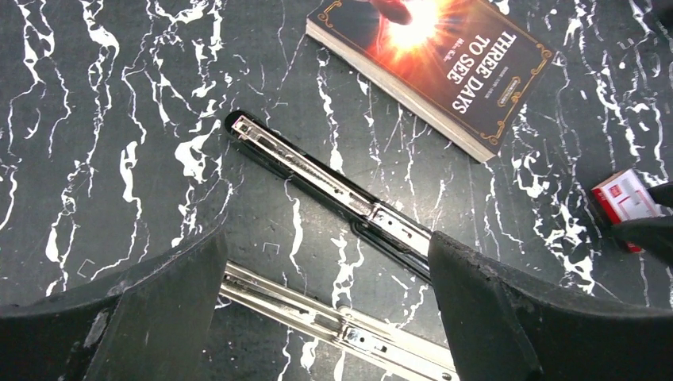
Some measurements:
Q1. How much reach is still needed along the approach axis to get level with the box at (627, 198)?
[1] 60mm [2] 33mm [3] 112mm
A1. [3]

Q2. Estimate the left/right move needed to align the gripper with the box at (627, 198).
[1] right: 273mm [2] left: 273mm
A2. [1]

